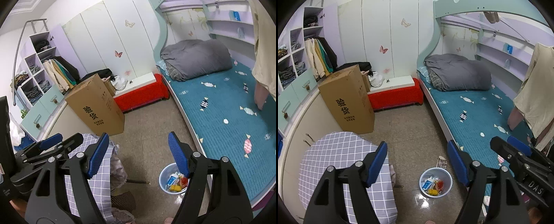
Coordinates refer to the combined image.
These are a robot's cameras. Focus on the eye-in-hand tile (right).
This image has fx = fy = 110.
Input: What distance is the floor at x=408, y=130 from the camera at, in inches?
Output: 52.0 inches.
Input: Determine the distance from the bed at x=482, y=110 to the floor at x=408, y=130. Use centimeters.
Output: 88.7 centimeters.
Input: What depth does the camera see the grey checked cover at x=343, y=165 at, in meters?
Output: 0.323 meters.
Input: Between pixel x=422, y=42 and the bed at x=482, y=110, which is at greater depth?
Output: Pixel x=422, y=42.
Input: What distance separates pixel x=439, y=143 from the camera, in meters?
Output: 1.167 meters.
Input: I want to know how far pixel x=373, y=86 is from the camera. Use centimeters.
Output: 138.9 centimeters.
